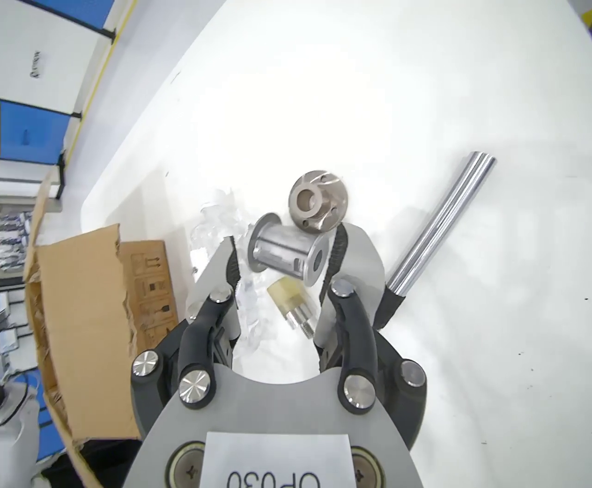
Input: How far is the round hub @ column 319, row 200 from where the picture was taken? Write n/a for anything that's not in the picture.
Output: 17.5 cm
Input: Checking: how far is pixel column 382, row 93 from my camera right now?
Output: 16.7 cm
Input: Camera distance of the flanged metal spool? Write n/a for anything that's not in the picture.
Output: 17.1 cm
Input: Give a pixel on the rod, and its distance along the optical axis in cm. Write n/a for anything that's not in the picture.
Output: column 439, row 227, 14.5 cm
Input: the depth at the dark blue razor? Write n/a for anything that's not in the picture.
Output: n/a
Input: Tell me the distance from the viewpoint to pixel column 293, row 78.
Output: 21.5 cm
